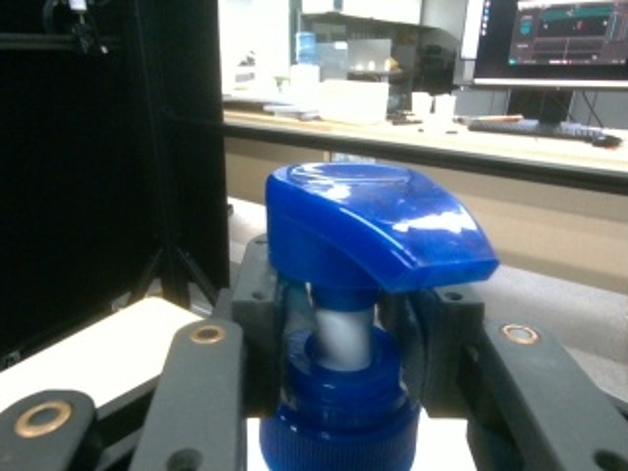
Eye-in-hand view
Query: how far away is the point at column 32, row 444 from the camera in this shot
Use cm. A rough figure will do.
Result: That's 5 cm.
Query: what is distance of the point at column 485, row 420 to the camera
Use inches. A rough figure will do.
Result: About 3 in from the camera.
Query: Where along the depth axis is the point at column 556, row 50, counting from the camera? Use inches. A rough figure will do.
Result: It's about 59 in away.
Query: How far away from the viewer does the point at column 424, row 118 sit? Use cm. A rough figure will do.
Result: It's roughly 174 cm from the lens.
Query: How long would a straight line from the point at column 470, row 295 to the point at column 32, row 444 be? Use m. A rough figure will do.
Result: Estimated: 0.07 m.
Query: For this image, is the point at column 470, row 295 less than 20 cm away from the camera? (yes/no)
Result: Yes.
